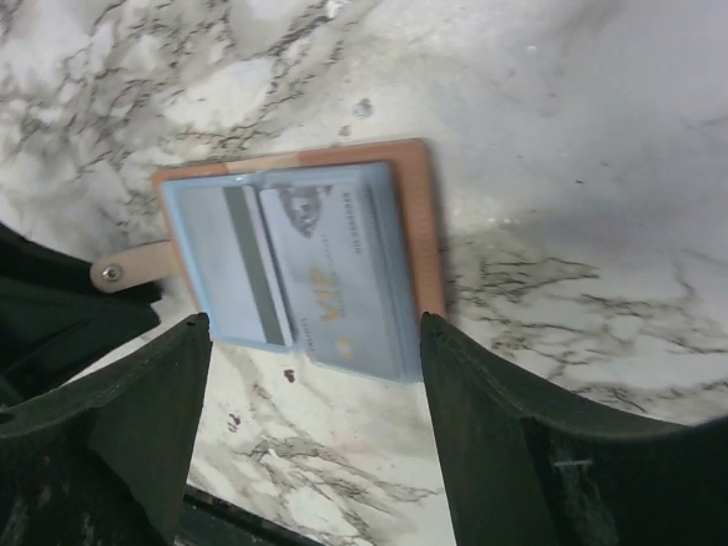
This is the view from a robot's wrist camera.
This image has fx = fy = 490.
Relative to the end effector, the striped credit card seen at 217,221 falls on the left.
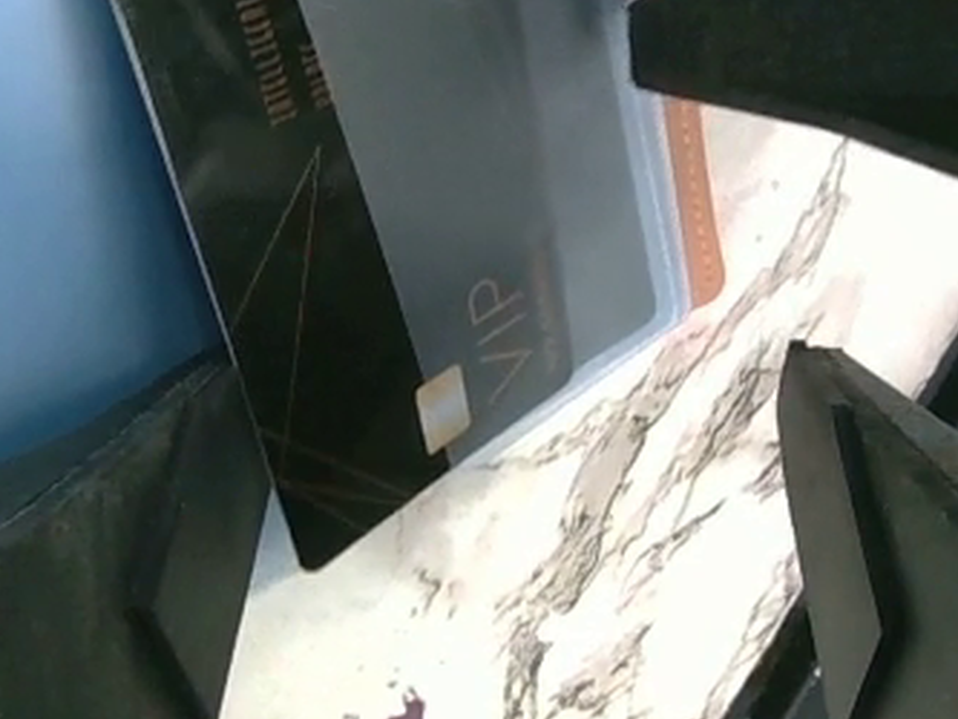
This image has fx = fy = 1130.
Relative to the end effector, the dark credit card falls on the left.
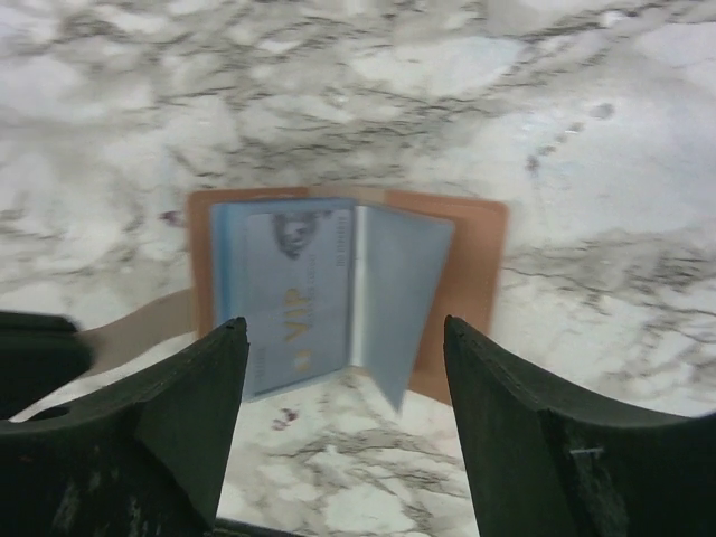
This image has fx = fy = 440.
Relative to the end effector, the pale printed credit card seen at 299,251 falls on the left.
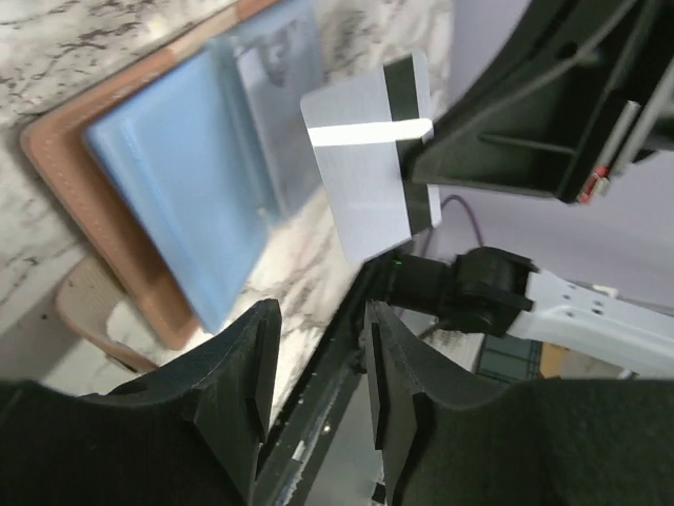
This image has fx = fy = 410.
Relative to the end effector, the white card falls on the right.
